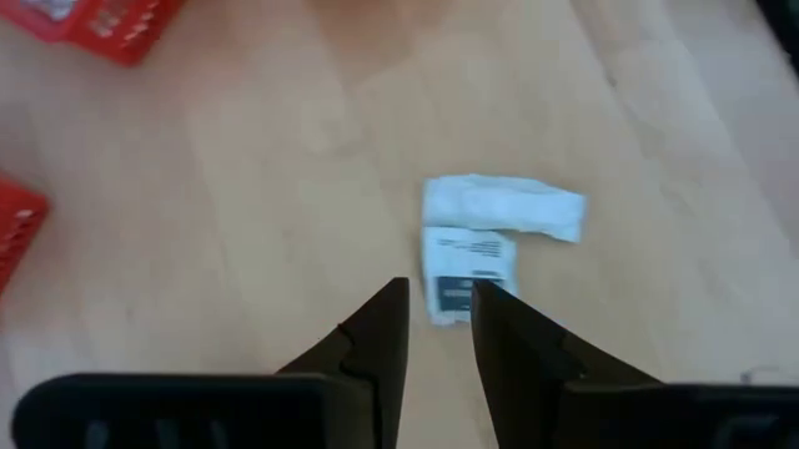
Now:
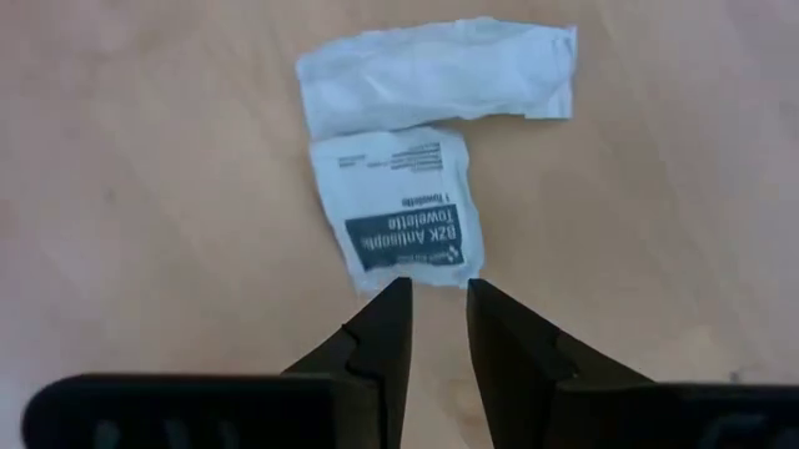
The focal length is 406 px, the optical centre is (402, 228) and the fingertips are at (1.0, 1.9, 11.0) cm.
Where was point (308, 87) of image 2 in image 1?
[429, 197]
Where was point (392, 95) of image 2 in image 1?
[477, 209]
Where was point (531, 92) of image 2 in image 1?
[557, 224]
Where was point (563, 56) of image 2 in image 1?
[577, 209]
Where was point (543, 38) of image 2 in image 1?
[567, 197]
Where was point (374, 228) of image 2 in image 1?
[454, 284]
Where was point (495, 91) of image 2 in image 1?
[536, 219]
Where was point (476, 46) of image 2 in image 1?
[529, 193]
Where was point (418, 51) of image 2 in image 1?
[497, 189]
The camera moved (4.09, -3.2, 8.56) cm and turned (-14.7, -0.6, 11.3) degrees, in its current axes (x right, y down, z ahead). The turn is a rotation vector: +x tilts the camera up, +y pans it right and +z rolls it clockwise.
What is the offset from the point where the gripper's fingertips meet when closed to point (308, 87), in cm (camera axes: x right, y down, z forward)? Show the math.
Same point in image 1: (429, 197)
Lens distortion: small
With the camera's turn undone = (429, 197) rotated by (14.7, 0.6, -11.3) degrees = (417, 83)
Disparity in x = 417 - 308 = 109 px
Pixels from centre = 417 - 402 = 15 px
Depth = (focal length * move right - pixels from centre * move ahead) / disparity = (406 * 4.09 - 15 * 8.56) / 109 = (1660.54 - 128.4) / 109 = 1532.14 / 109 = 14.1 cm
Right of the camera = (x - centre x) * depth / focal length = (308 - 402) * 14.1 / 406 = -3.3 cm
Down from the camera = (y - centre y) * depth / focal length = (87 - 228) * 14.1 / 406 = -4.9 cm
Offset = (right, down, depth) - fingertips = (-3.3, -4.9, 14.1) - (1.0, 1.9, 11.0) = (-4.3, -6.8, 3.1) cm
Between the fingers? no
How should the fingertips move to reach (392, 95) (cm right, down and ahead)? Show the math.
Same point in image 1: (477, 209)
Lens distortion: small
With the camera's turn undone = (477, 209) rotated by (14.7, 0.6, -11.3) degrees = (469, 86)
Disparity in x = 469 - 392 = 77 px
Pixels from centre = 469 - 402 = 67 px
Depth = (focal length * move right - pixels from centre * move ahead) / disparity = (406 * 4.09 - 67 * 8.56) / 77 = (1660.54 - 573.52) / 77 = 1087.02 / 77 = 14.1 cm
Right of the camera = (x - centre x) * depth / focal length = (392 - 402) * 14.1 / 406 = -0.3 cm
Down from the camera = (y - centre y) * depth / focal length = (95 - 228) * 14.1 / 406 = -4.6 cm
Offset = (right, down, depth) - fingertips = (-0.3, -4.6, 14.1) - (1.0, 1.9, 11.0) = (-1.3, -6.5, 3.1) cm
Between the fingers? no
